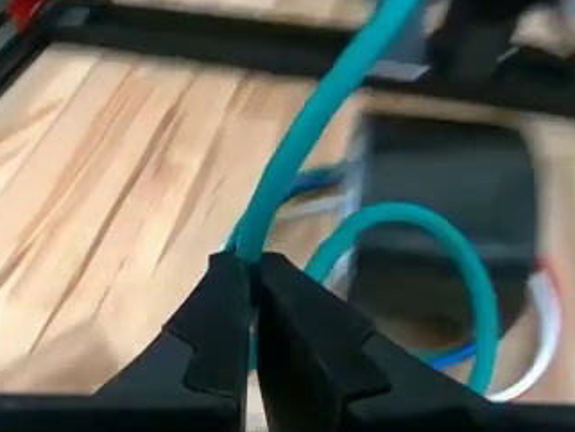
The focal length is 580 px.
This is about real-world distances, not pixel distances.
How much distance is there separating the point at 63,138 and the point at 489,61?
0.321 m

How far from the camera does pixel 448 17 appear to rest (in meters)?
0.449

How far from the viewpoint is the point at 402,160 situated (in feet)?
0.883

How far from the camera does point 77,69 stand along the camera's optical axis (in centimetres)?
47.4

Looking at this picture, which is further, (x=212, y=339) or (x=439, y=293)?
(x=439, y=293)

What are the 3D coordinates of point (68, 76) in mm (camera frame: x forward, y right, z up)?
(466, -186, 119)

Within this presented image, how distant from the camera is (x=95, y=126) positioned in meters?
0.421

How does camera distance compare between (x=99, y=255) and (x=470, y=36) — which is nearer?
(x=99, y=255)

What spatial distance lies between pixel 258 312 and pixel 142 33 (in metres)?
0.466

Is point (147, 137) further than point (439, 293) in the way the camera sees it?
Yes

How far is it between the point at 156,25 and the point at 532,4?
30.1 cm

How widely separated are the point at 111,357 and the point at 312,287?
21.1cm

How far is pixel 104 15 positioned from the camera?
517 millimetres

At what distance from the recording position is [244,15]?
0.522 metres

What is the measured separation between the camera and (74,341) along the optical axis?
0.263 metres

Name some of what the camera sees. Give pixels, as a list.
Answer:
- teal cord (307, 126)

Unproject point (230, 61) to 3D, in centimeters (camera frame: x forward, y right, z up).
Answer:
(48.6, -4.9, 13.1)

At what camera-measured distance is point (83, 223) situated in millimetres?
350
